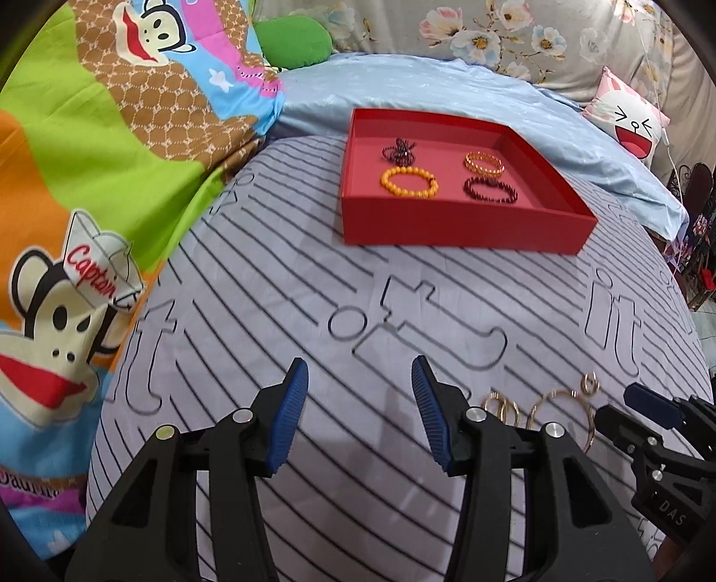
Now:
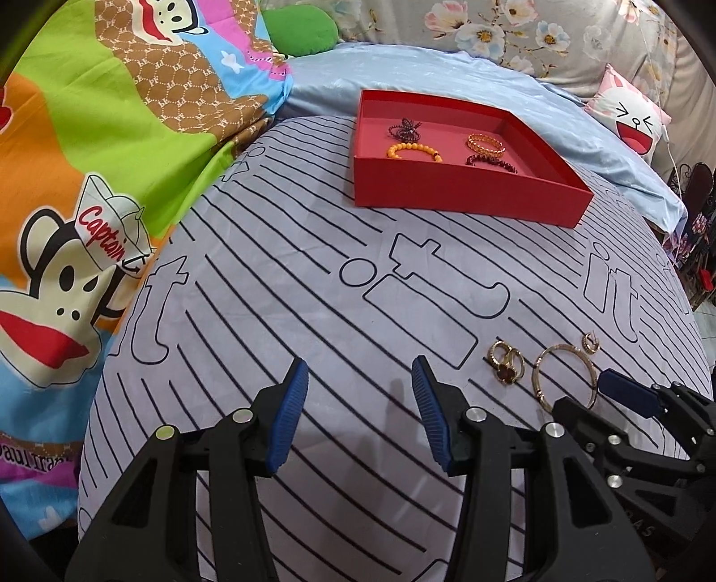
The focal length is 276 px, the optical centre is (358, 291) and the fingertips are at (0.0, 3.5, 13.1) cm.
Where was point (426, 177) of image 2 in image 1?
[421, 213]
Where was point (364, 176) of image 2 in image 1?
[354, 214]
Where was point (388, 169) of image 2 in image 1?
[381, 207]
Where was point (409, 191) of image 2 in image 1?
[403, 228]
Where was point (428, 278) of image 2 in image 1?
[421, 327]
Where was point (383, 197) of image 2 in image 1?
[375, 234]
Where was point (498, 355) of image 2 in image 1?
[492, 406]
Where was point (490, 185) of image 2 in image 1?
[488, 218]
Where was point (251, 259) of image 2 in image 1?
[238, 308]
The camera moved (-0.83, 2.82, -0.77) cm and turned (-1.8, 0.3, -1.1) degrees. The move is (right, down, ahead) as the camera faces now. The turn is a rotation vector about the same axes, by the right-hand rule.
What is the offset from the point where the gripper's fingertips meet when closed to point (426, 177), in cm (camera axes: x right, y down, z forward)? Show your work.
Match in image 1: (421, 213)
Lens distortion: too large to triangulate
Estimated depth ≈ 20.0 cm
Right of the camera ≈ 5.4 cm
Down from the camera ≈ -9.0 cm
Offset = (right, down, depth) - fingertips = (5.4, -9.0, 20.0) - (0.0, 3.5, 13.1) = (5.4, -12.5, 6.9) cm
Between the fingers? no
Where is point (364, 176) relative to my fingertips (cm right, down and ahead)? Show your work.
Match in image 1: (354, 214)
Lens distortion: too large to triangulate
Estimated depth ≈ 20.3 cm
Right of the camera ≈ 0.5 cm
Down from the camera ≈ -9.0 cm
Offset = (right, down, depth) - fingertips = (0.5, -9.0, 20.3) - (0.0, 3.5, 13.1) = (0.5, -12.5, 7.2) cm
Between the fingers? no
